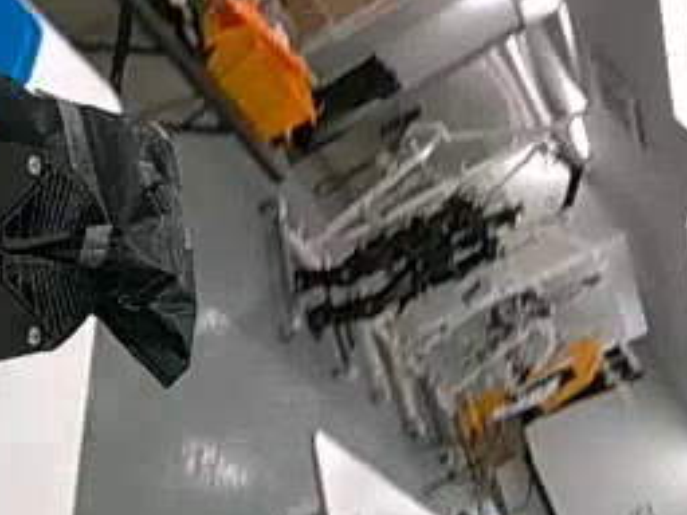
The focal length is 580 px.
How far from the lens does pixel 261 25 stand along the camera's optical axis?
1476 millimetres

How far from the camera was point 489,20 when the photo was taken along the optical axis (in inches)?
196.73

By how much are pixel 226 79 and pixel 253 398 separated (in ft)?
4.987

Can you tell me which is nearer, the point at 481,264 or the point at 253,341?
the point at 253,341

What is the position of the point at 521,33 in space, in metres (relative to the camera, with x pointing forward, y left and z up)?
(5.107, -1.514, 1.927)

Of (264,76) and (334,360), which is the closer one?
(264,76)

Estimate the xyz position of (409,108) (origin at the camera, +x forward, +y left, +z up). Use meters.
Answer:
(5.406, -0.588, 1.372)

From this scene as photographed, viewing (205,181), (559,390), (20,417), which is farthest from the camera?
(559,390)

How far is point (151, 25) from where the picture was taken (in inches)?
49.10

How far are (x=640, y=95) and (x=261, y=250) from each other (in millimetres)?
3308

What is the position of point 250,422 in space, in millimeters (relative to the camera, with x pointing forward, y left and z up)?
(2412, 391, -687)

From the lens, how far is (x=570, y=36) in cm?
517.7

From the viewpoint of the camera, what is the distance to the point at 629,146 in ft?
17.956

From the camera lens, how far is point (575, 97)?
18.062 feet

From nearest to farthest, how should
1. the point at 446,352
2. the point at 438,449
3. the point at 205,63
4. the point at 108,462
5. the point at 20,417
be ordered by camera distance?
1. the point at 20,417
2. the point at 205,63
3. the point at 108,462
4. the point at 438,449
5. the point at 446,352

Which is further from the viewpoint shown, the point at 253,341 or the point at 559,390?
the point at 559,390

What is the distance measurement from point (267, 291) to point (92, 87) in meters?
2.399

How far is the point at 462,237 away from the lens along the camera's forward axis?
3259mm

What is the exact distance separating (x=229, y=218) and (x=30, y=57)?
8.646 feet

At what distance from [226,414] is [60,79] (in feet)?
5.815

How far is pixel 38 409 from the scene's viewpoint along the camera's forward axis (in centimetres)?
46.7

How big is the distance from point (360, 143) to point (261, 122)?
395.5 centimetres

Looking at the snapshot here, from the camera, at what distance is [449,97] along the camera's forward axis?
5361 millimetres
